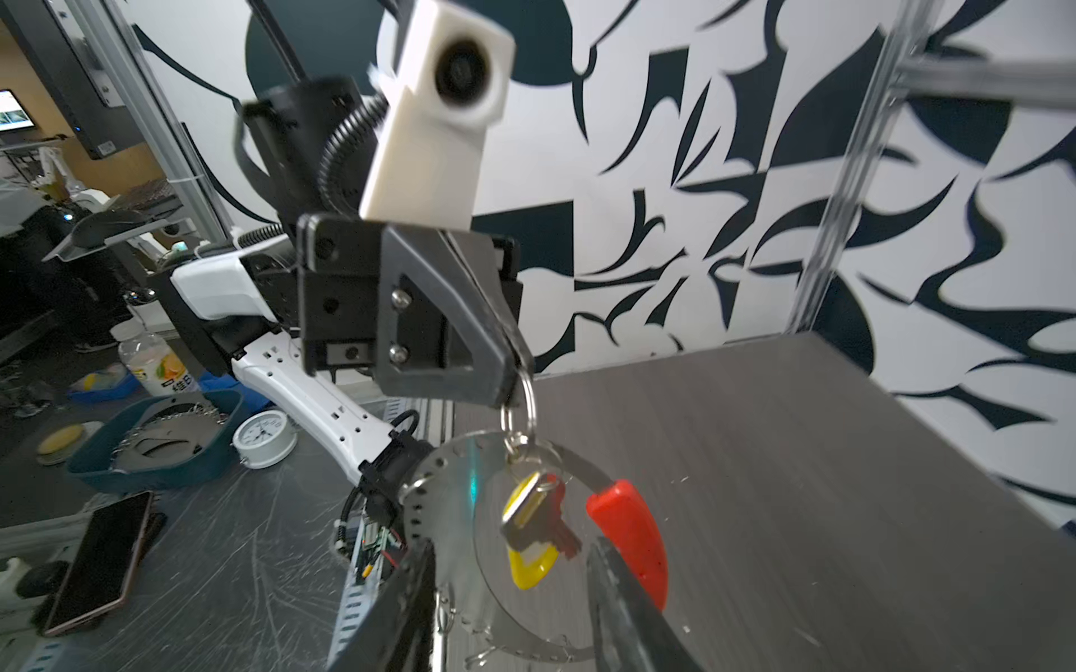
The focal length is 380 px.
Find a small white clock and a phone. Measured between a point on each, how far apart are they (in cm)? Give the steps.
Small white clock: pixel (267, 435), depth ≈ 62.8 cm
Phone: pixel (95, 586), depth ≈ 47.9 cm
Gap in the image plane ≈ 19.1 cm
Depth gap = 62.8 − 47.9 = 14.9 cm
Distance = √(gap in the image plane² + depth gap²) = √(19.1² + 14.9²) = 24.2 cm
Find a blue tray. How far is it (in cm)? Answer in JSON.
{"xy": [87, 465], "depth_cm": 60.5}
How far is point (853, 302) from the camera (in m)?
0.68
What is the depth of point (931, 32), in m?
0.52
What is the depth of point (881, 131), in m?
0.59
